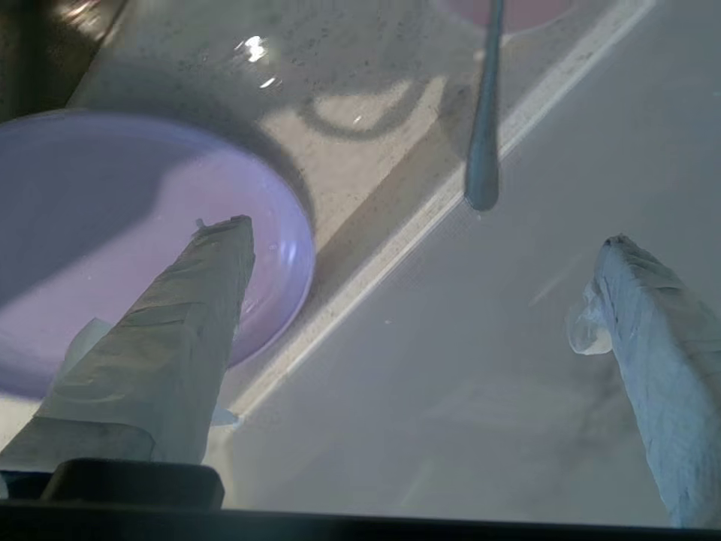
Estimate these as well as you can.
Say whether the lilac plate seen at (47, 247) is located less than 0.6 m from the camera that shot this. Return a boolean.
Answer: True
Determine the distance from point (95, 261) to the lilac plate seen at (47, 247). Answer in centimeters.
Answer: ~2.4 cm.
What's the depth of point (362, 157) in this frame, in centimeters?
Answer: ~28.8 cm.
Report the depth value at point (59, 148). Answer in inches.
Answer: ~9.2 in.
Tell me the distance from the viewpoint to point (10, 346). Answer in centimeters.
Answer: ~27.2 cm.
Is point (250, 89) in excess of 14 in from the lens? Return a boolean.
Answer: False
